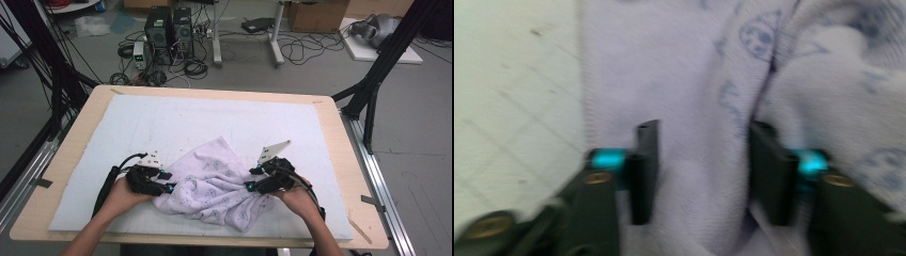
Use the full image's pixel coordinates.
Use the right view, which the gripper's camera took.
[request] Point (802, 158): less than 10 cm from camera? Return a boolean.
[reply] True
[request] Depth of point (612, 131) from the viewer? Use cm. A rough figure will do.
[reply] 10 cm.
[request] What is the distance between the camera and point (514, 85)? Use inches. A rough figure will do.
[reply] 5 in.
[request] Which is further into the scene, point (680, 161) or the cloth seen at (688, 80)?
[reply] The cloth seen at (688, 80).
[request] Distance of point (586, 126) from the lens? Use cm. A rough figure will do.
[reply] 11 cm.
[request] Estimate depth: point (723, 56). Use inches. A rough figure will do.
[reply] 5 in.
